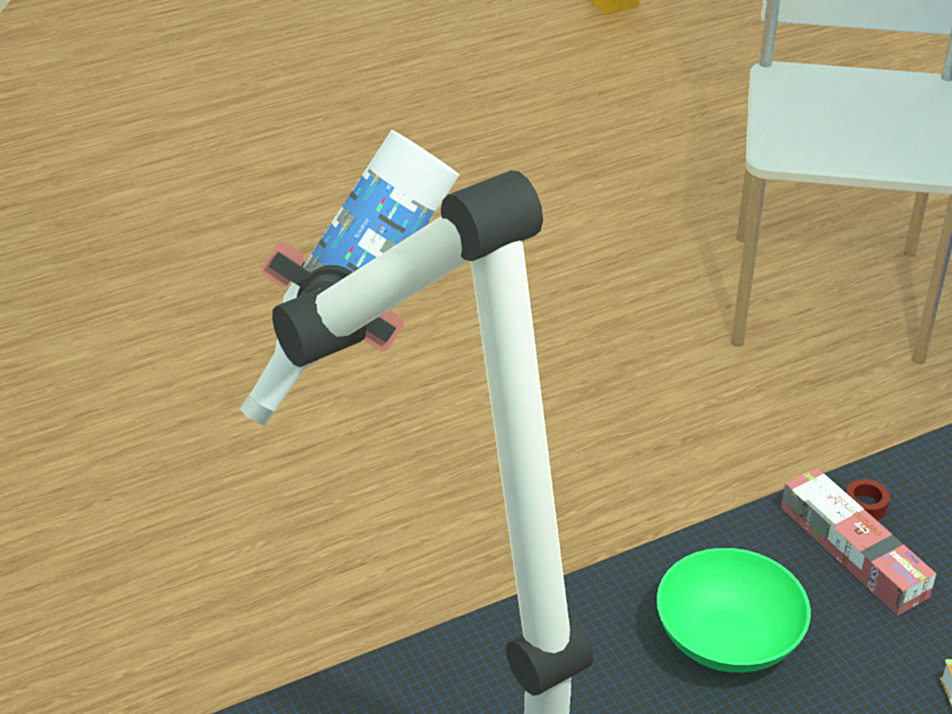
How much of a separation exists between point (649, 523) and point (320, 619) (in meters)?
0.65

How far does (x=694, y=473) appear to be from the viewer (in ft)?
10.25

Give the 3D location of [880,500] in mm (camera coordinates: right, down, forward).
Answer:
(451, 160, 1783)

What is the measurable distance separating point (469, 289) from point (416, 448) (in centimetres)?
52.2

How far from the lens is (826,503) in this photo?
1751 mm

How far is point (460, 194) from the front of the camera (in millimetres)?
1172

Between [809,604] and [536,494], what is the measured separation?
0.46 meters

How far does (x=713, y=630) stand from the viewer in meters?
1.66

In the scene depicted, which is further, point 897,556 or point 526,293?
point 897,556

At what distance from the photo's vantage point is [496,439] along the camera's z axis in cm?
128.9

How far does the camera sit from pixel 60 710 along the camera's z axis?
269.5 centimetres

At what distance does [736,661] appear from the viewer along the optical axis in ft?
5.35

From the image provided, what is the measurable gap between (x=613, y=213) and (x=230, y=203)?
913mm

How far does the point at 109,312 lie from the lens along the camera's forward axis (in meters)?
3.51

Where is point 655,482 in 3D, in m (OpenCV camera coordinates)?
(0.349, 0.242, 3.106)

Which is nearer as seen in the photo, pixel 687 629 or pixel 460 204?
pixel 460 204
